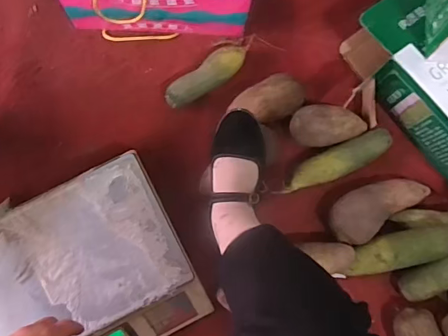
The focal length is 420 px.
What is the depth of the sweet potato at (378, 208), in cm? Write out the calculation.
Edge pixels: (337, 240), (416, 181)
True size ≈ 17.5 cm
Size in the image = √((416 − 337)² + (240 − 181)²) = 99 px
Distance = focal length × true size ÷ size in the image = 420 × 17.5 ÷ 99 = 74.2 cm
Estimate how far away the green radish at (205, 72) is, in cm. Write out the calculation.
Edge pixels: (168, 105), (246, 46)
True size ≈ 18.4 cm
Size in the image = √((246 − 168)² + (105 − 46)²) = 98 px
Distance = focal length × true size ÷ size in the image = 420 × 18.4 ÷ 98 = 78.9 cm
